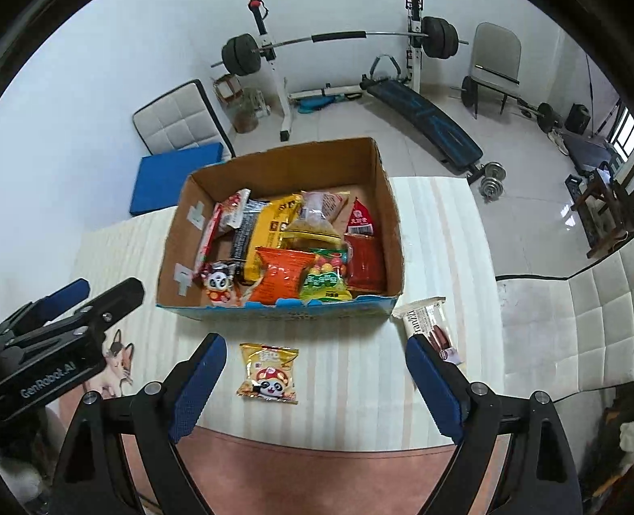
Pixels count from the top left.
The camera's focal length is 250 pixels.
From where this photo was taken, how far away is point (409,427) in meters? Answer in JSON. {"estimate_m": 0.276}
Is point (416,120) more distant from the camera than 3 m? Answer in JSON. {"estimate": false}
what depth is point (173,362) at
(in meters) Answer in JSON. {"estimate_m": 0.380}
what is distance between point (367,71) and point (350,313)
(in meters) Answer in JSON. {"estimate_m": 2.020}
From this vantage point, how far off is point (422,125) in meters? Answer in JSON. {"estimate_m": 1.292}
